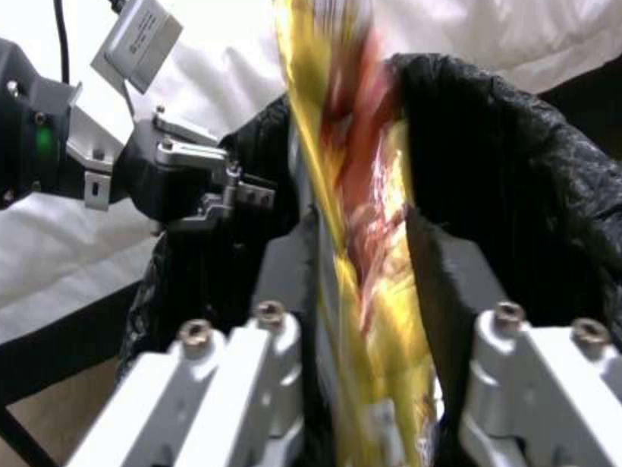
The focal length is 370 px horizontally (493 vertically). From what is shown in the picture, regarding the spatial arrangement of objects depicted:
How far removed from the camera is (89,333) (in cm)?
47.7

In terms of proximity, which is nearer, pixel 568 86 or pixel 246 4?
pixel 246 4

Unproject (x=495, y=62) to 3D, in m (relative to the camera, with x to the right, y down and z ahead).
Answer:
(0.251, -0.174, 0.484)

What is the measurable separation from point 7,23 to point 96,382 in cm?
60.2

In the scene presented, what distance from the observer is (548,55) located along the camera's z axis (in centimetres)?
49.6

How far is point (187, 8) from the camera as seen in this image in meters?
0.380

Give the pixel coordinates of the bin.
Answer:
(545, 195)

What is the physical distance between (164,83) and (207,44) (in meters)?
0.053

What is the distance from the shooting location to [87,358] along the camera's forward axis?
0.495 m

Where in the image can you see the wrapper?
(363,270)

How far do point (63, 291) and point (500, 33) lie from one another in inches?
23.17

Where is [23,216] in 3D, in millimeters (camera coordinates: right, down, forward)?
(-293, -13, 394)

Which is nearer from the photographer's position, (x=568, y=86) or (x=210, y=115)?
(x=210, y=115)

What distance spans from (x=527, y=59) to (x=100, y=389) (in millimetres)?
912

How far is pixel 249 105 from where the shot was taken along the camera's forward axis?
1.356ft

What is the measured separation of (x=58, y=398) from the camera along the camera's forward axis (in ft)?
2.639

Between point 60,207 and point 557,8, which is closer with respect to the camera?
point 60,207

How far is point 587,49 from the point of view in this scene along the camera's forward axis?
50.9 centimetres

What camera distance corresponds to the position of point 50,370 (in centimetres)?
48.5
